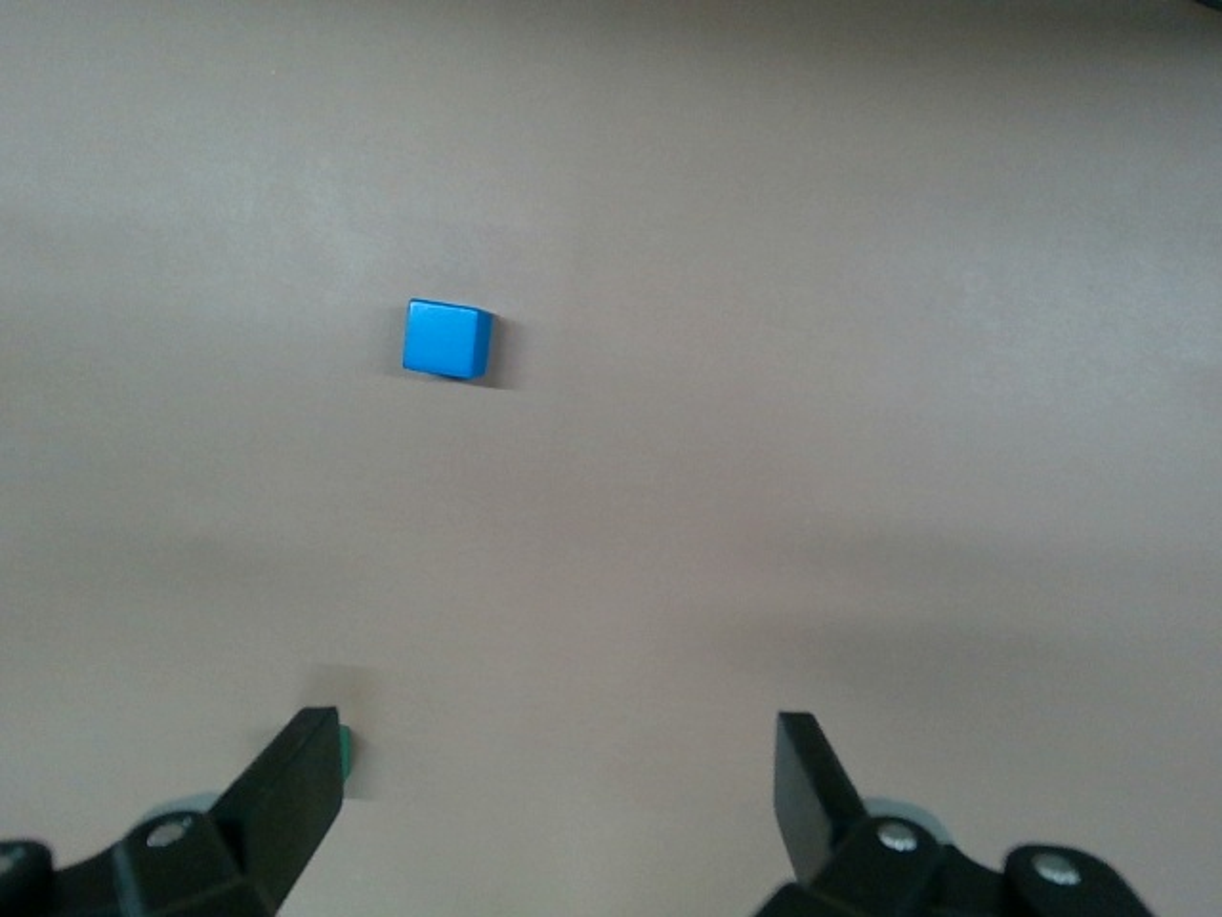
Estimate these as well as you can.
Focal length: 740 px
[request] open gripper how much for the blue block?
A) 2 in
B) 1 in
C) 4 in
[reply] A
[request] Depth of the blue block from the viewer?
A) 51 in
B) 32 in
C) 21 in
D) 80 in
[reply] C
